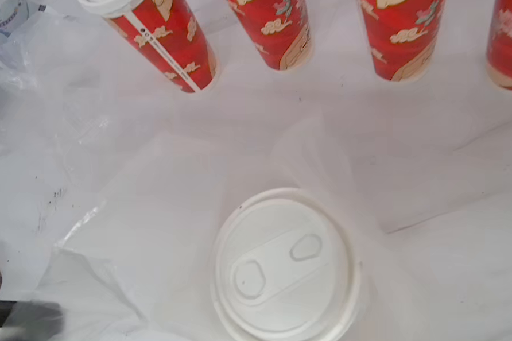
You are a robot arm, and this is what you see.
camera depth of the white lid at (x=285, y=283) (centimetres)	20.1
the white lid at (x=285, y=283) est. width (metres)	0.080
